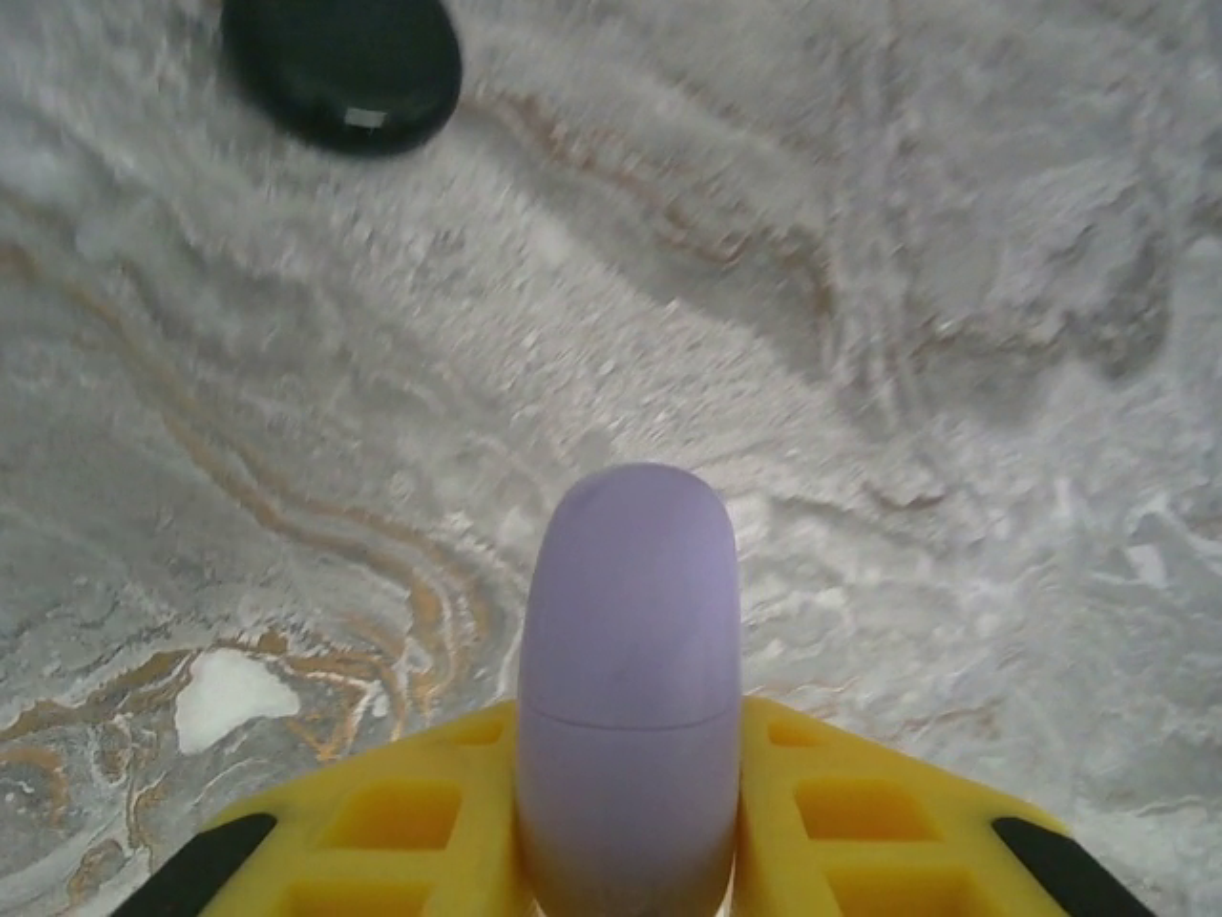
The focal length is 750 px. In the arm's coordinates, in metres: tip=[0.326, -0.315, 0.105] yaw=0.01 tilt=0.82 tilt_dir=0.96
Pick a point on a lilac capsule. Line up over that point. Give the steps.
Lilac capsule: at (631, 612)
Where the gripper would land: (426, 682)
Error right in the image ≈ -0.015 m (measured in the arm's xy plane; from this camera angle, the point appears right of the landing spot)
Error up in the image ≈ 0.015 m
Image right, in the arm's axes = (cos(yaw), sin(yaw)) = (cos(0.01), sin(0.01)) = (1.000, 0.010)
Image up, in the arm's axes = (-sin(yaw), cos(yaw)) = (-0.010, 1.000)
Move = error right · image right + error up · image up = -0.015 · (1.000, 0.010) + 0.015 · (-0.010, 1.000) = (-0.015, 0.015) m
Target = tip + move = (0.326, -0.315) + (-0.015, 0.015) = (0.311, -0.300) m
Distance to move = √((-0.015)² + 0.015²) = 0.021 m
Already lined up (within 0.02 m)? 0.021 ≥ 0.02, so no
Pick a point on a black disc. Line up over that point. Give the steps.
Black disc: at (344, 69)
Where the gripper would land: (426, 682)
Error right in the image ≈ -0.031 m
Error up in the image ≈ 0.124 m
Image right, in the arm's axes = (cos(yaw), sin(yaw)) = (cos(0.01), sin(0.01)) = (1.000, 0.010)
Image up, in the arm's axes = (-sin(yaw), cos(yaw)) = (-0.010, 1.000)
Move = error right · image right + error up · image up = -0.031 · (1.000, 0.010) + 0.124 · (-0.010, 1.000) = (-0.032, 0.124) m
Target = tip + move = (0.326, -0.315) + (-0.032, 0.124) = (0.294, -0.191) m
Distance to move = √((-0.032)² + 0.124²) = 0.128 m
Already lined up (within 0.02 m)? 0.128 ≥ 0.02, so no
